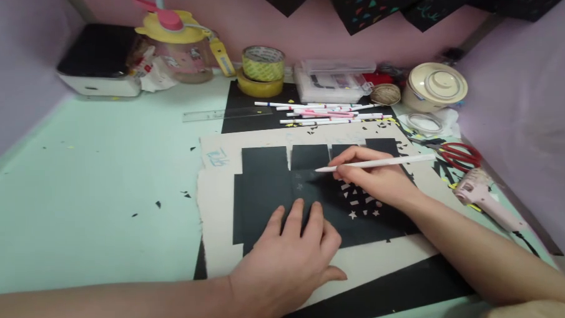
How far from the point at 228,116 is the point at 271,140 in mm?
108

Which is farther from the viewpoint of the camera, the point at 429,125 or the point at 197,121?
the point at 429,125

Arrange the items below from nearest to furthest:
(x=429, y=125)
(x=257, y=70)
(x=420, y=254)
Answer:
1. (x=420, y=254)
2. (x=257, y=70)
3. (x=429, y=125)

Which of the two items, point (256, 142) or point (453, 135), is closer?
point (256, 142)

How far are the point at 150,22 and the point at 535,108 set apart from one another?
0.659m

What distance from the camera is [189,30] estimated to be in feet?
1.022

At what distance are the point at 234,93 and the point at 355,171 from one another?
33.0 cm

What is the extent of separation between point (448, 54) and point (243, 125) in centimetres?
51.9

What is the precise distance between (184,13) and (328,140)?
35.8cm

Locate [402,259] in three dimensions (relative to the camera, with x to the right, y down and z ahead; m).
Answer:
(0.159, 0.175, 0.270)

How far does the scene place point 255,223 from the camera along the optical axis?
0.277 meters

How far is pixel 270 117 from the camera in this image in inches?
15.22

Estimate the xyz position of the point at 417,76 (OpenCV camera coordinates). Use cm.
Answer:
(29.6, -23.9, 37.9)

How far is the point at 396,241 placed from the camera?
280mm

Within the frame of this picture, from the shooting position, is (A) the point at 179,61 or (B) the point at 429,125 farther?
(B) the point at 429,125

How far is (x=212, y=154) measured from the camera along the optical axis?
33.1 cm

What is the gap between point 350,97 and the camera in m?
0.409

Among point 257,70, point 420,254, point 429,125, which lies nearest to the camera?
point 420,254

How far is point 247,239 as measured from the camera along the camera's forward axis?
0.270 meters

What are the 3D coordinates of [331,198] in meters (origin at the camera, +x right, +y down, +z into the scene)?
(0.075, 0.078, 0.303)

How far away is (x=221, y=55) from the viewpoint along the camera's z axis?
39.5 cm

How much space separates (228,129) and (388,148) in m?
0.298

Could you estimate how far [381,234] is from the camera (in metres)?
0.282
